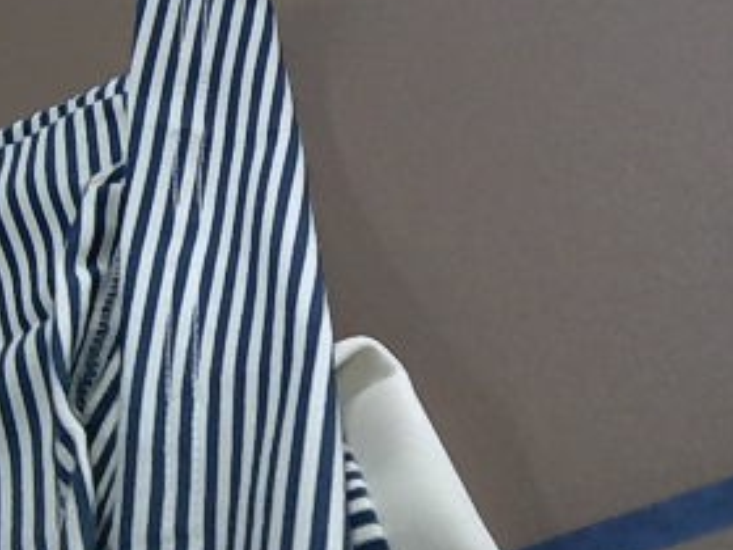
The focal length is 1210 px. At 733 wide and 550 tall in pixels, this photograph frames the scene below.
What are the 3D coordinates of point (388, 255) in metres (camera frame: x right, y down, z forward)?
(0.006, -0.005, 0.297)

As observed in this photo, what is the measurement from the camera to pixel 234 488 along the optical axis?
0.810 feet

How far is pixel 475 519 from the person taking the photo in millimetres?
230

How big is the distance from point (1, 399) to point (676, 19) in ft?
0.631

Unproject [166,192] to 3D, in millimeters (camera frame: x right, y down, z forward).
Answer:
(-51, -21, 313)

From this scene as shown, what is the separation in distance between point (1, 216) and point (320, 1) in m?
0.113

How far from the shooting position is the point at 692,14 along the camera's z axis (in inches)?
12.04

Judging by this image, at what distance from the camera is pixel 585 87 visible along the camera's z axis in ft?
1.000

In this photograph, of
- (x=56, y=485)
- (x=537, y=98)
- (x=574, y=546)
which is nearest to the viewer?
(x=574, y=546)

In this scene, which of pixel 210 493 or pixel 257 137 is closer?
pixel 210 493

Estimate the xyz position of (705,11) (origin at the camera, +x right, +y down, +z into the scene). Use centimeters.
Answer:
(8.5, -6.5, 30.5)

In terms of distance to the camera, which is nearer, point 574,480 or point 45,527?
point 574,480

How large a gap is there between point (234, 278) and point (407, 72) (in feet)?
0.284

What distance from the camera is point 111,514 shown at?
25.9cm

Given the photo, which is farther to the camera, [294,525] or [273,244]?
[273,244]

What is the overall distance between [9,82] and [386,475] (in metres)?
0.236

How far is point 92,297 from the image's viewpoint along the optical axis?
31.0cm

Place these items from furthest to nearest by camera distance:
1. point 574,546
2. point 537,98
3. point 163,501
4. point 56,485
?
point 537,98 > point 56,485 > point 163,501 > point 574,546

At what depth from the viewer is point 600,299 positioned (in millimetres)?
264

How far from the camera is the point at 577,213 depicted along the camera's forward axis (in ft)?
0.924

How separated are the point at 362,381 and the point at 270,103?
0.331 feet

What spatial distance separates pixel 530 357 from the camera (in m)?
0.262

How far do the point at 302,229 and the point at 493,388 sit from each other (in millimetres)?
63
